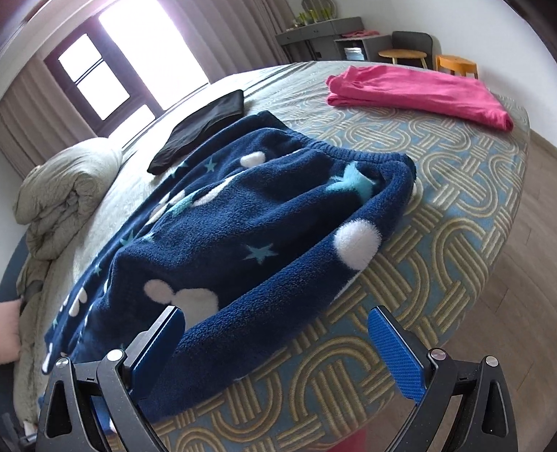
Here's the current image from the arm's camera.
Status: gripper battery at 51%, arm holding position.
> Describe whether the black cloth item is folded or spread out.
Folded
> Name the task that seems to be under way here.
Folding or arranging laundry on a bed
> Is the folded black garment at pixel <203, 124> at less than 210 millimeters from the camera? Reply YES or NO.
NO
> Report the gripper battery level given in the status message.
51%
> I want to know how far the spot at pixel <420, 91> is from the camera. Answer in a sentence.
The distance between the lens and the spot at pixel <420, 91> is 233 millimeters.
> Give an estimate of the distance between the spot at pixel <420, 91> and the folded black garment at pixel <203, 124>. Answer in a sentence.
The actual distance between the spot at pixel <420, 91> and the folded black garment at pixel <203, 124> is close to 481 millimeters.
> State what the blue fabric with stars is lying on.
The blue fabric with stars is lying on the patterned cover of the bed.
